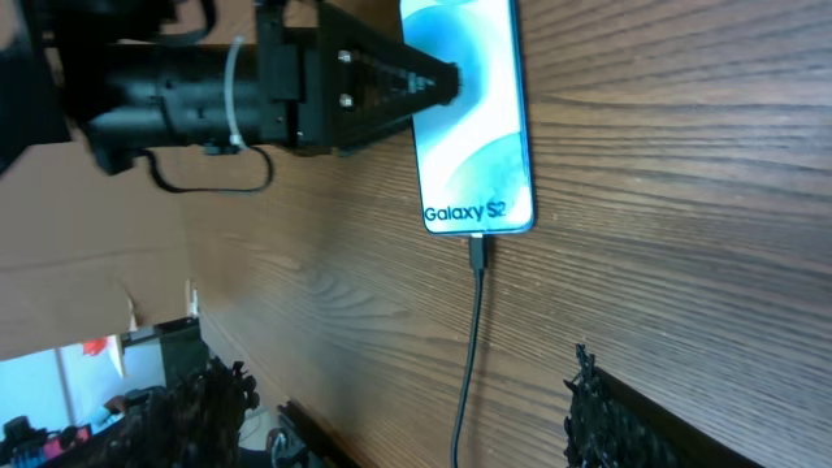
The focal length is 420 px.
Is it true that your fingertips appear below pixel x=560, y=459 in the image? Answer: no
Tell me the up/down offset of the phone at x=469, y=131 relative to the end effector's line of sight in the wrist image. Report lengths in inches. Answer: 0.7 up
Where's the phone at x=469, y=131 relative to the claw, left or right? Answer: right
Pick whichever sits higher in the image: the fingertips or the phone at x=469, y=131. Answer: the phone at x=469, y=131
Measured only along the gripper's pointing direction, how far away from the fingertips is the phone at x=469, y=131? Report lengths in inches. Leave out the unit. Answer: 7.6
